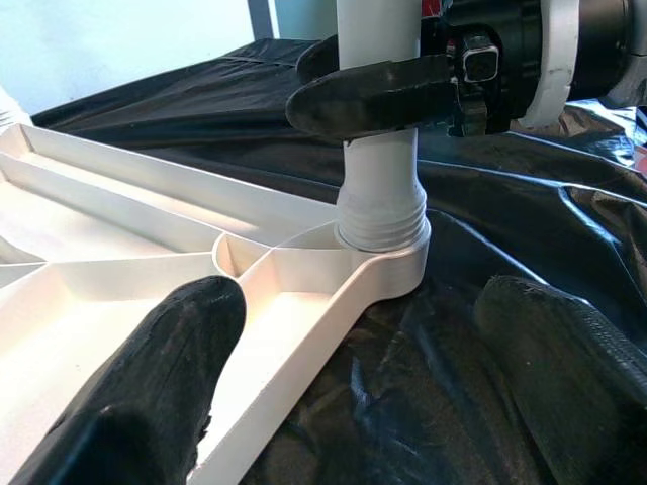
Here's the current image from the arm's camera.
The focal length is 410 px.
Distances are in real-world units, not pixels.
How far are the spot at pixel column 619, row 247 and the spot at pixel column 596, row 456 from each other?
22.3 cm
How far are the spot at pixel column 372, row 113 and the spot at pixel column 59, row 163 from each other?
35.7 cm
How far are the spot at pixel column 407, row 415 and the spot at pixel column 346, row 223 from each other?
9.9 cm
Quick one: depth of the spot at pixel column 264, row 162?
37.6 cm
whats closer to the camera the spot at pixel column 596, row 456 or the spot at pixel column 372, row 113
the spot at pixel column 596, row 456
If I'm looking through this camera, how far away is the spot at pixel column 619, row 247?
24.0 cm
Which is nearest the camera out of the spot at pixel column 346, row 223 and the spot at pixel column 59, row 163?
the spot at pixel column 346, row 223
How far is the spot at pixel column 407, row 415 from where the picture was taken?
16.8 cm
